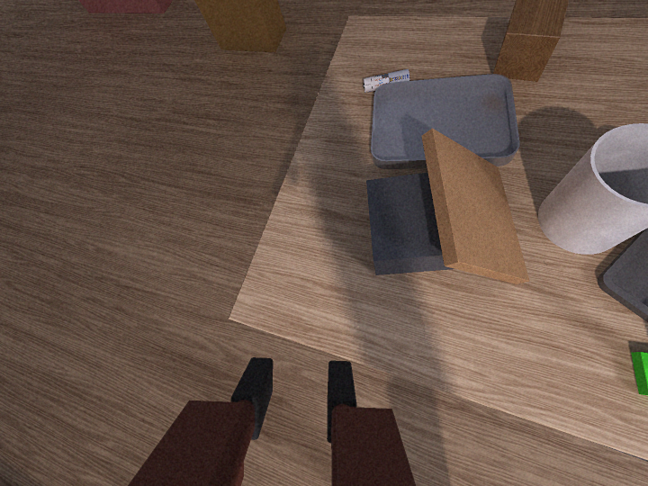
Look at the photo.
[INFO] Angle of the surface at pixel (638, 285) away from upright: 90°
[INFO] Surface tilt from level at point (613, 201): 90°
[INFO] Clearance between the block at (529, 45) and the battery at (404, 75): 12cm
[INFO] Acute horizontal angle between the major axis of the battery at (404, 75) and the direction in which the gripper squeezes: 6°
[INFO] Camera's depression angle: 66°
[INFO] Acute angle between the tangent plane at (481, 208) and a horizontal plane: 46°
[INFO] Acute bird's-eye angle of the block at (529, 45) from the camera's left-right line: 68°
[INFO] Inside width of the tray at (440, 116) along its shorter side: 14cm
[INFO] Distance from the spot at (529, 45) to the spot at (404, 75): 16cm
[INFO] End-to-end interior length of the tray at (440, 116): 19cm
